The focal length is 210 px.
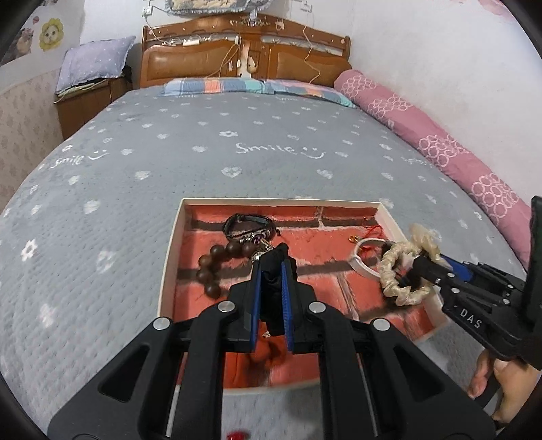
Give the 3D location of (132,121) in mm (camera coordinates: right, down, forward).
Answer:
(-532, -362, 614)

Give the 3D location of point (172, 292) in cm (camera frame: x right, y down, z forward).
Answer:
(-10.7, 8.4, 19.9)

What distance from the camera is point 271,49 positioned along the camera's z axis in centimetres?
128.7

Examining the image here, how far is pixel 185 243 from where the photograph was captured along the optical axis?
0.262 m

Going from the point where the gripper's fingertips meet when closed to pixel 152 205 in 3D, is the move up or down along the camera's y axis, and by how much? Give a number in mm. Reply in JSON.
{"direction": "up", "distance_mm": 51}

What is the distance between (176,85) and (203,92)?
0.615 feet

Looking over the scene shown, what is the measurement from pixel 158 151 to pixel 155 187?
0.524ft

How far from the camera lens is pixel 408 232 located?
345 mm

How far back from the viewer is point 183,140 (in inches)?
19.91

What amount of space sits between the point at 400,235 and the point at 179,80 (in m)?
1.383

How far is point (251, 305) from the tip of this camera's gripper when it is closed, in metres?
0.055

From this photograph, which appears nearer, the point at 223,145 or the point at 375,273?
the point at 375,273

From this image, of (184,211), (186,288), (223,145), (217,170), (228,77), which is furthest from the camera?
(228,77)

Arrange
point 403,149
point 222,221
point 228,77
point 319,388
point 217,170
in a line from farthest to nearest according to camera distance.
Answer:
point 228,77 > point 403,149 > point 217,170 > point 222,221 > point 319,388

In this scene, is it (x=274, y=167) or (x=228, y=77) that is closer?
(x=274, y=167)

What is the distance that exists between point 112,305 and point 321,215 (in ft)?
1.074

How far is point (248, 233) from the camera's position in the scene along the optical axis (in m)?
0.273

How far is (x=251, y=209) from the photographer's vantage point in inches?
12.05

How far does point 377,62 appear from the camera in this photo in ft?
3.807

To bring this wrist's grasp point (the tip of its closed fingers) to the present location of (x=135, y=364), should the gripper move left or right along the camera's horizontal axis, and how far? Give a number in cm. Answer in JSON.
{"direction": "left", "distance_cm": 4.2}

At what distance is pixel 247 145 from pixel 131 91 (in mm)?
1309

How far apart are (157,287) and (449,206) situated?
71.8cm

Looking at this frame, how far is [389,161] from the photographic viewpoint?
60.0cm

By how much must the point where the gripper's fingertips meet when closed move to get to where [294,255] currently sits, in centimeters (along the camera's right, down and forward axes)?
(3.1, 1.7, 14.2)

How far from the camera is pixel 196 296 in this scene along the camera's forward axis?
210 millimetres

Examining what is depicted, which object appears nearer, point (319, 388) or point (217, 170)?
point (319, 388)

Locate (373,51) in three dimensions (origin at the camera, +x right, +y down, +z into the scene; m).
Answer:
(0.834, -1.336, 1.153)
